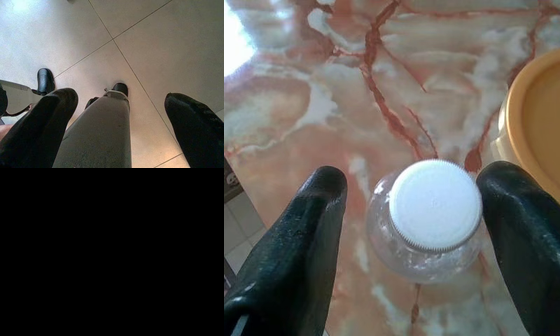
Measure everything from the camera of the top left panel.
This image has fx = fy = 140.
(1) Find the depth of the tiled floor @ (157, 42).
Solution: The z-distance from the camera to the tiled floor @ (157, 42) is 563mm.
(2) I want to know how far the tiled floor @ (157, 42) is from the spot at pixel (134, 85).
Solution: A straight line from the tiled floor @ (157, 42) to the spot at pixel (134, 85) would be 195mm long.
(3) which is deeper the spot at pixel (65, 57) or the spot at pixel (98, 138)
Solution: Measured from the camera, the farther of the spot at pixel (65, 57) and the spot at pixel (98, 138) is the spot at pixel (65, 57).
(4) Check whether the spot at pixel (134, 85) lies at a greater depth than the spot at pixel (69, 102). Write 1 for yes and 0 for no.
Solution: 1
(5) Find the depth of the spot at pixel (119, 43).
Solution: The distance from the camera to the spot at pixel (119, 43) comes out to 578mm.
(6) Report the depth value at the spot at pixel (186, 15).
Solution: Measured from the camera, the spot at pixel (186, 15) is 541mm away.
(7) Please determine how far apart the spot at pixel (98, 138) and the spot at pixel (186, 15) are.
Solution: The 3D distance between the spot at pixel (98, 138) and the spot at pixel (186, 15) comes to 602mm.
